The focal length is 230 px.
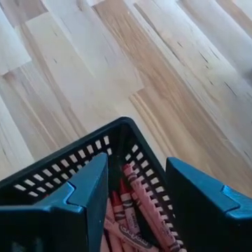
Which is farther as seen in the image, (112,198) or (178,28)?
(178,28)

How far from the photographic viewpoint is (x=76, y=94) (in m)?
0.224

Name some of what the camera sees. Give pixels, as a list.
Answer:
- black mesh plastic basket (68, 168)

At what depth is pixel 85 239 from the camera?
61mm

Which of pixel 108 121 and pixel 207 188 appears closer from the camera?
pixel 207 188

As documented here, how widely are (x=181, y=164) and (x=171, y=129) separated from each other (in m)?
0.127

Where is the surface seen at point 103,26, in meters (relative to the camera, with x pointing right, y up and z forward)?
(-0.026, 0.111, 0.252)

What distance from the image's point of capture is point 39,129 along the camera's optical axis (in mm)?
211

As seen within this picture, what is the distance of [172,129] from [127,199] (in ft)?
0.258

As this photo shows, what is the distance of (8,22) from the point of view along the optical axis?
247 mm

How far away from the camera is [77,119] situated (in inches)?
8.52

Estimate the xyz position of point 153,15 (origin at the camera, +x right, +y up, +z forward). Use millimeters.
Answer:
(31, 128, 262)

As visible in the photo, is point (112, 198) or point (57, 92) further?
point (57, 92)

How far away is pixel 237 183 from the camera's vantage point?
8.13 inches

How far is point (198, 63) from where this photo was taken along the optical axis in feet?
0.801

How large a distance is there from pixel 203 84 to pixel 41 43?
0.582ft

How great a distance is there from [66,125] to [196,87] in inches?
5.38

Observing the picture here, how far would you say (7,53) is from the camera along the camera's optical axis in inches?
9.23
